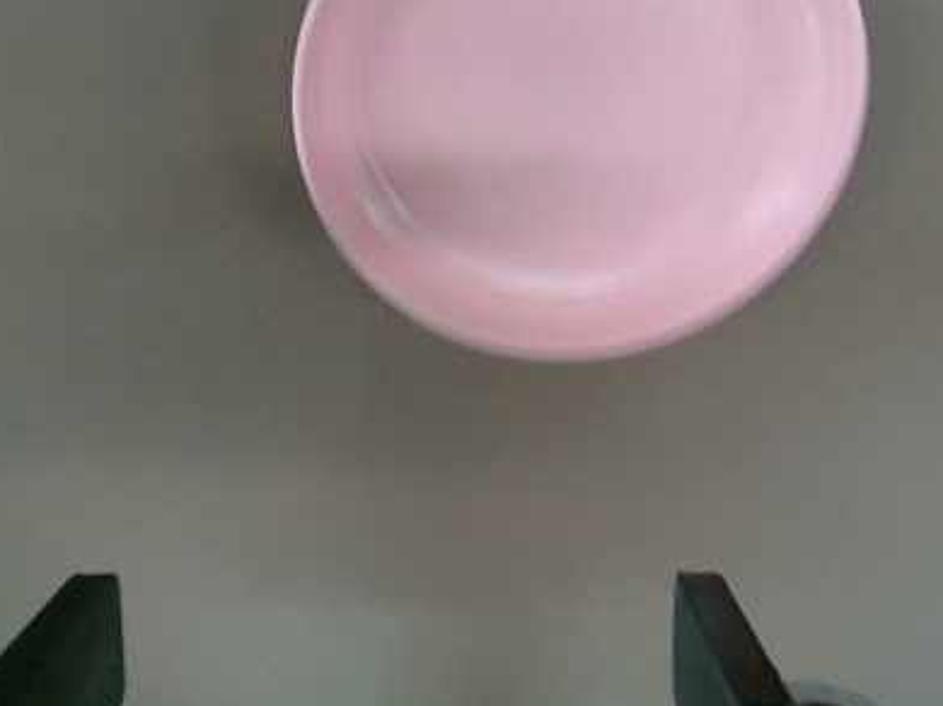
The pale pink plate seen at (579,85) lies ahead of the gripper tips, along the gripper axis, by 19.1 cm.
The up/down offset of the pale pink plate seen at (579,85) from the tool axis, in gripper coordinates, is 10.3 cm up.
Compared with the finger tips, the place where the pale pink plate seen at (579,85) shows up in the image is higher.
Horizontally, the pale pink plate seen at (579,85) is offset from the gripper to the right.
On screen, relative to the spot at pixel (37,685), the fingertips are higher.
